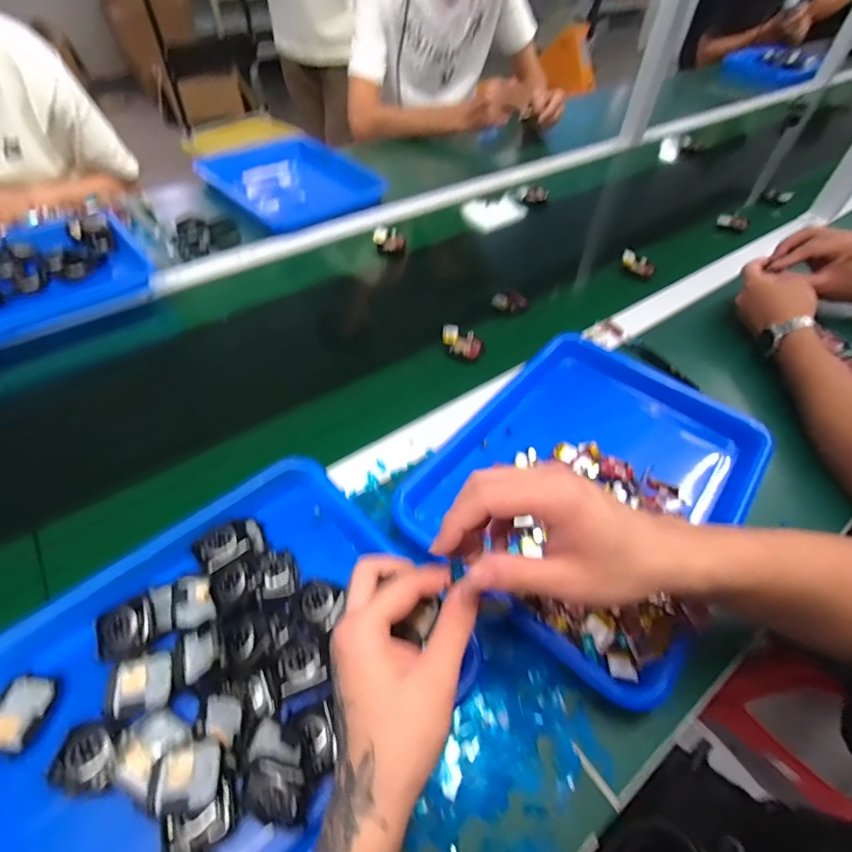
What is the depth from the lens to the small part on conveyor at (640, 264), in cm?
72.8
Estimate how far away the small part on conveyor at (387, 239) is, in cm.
75.0
